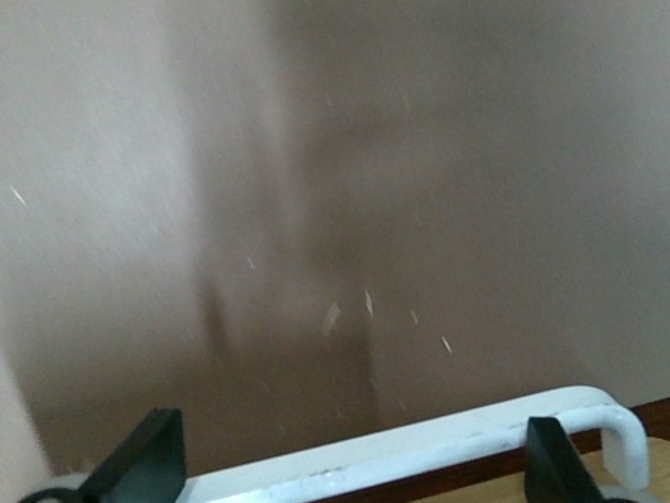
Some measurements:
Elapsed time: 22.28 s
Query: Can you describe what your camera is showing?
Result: Two dark gripper fingers are at a white bar handle in front of a scuffed, slightly shiny grey-brown surface, with a bit of wood at the lower right.
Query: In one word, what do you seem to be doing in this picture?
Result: Grasping
Query: What's the depth of the point at <263, 189> in this frame? Report lengths in centimeters.
Result: ~27.0 cm
Query: Compared with the white U-shaped bar handle at pixel <406, 452>, is the point at <666, 27> farther from the camera?
Result: yes
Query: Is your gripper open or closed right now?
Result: Open
Query: How far does the point at <526, 346> lie from the point of view of this shot? Report lengths in centimeters.
Result: ~31.3 cm
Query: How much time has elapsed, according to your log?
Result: 22.28 s
